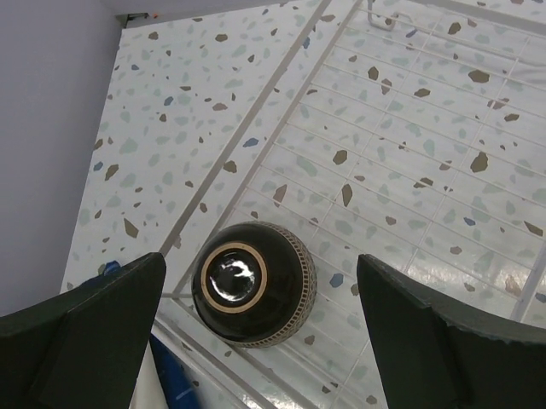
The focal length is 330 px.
forward distance from fingertips along the gripper's axis to the dark brown bowl near (254, 277): 45 millimeters
forward distance from fingertips along the gripper's axis to the dish rack near (404, 155): 196 millimeters
sideways alignment to the dark brown bowl near (254, 277): left: 9 millimeters
end effector lateral offset to the dish rack near (404, 155): right: 145 millimeters
